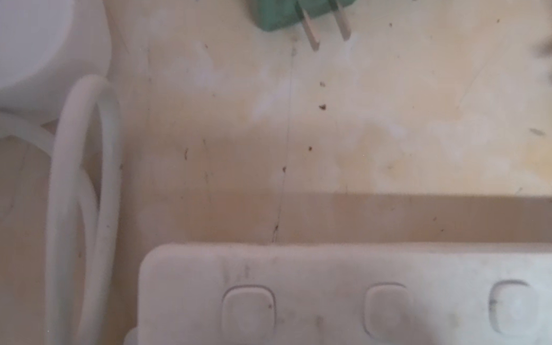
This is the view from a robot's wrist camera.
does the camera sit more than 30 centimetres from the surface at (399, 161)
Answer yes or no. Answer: No.
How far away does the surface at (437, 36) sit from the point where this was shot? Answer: Roughly 14.9 centimetres from the viewpoint.
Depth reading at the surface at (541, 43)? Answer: Close to 15.1 centimetres.
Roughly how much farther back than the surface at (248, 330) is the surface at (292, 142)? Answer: 4.2 centimetres more distance.
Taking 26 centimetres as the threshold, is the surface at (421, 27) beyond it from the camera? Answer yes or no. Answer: No.
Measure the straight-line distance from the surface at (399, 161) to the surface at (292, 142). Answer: I'd say 4.3 centimetres.
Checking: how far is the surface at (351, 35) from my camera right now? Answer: I'd say 14.7 centimetres.
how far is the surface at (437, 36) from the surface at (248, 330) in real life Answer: The distance is about 13.0 centimetres.
